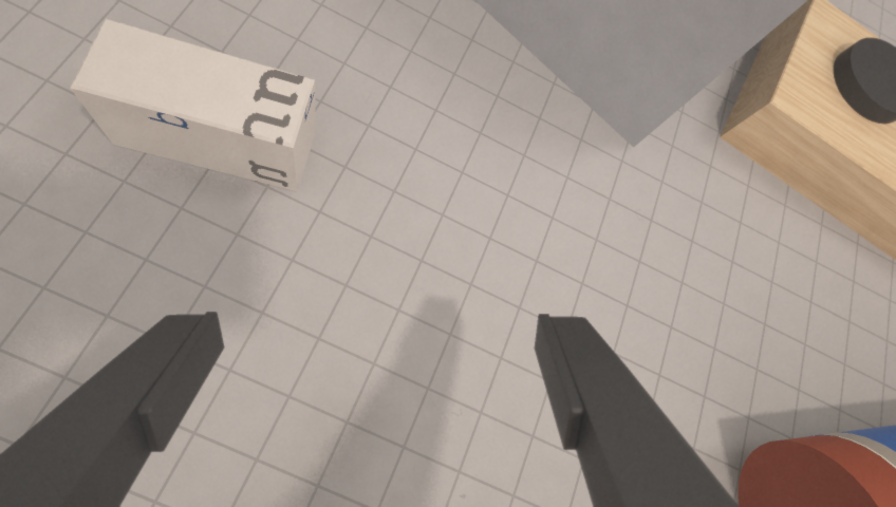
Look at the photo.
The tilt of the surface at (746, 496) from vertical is 0°.
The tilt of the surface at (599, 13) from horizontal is 90°.
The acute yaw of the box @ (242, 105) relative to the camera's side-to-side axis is 10°.
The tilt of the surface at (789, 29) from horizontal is 90°.
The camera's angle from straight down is 22°.
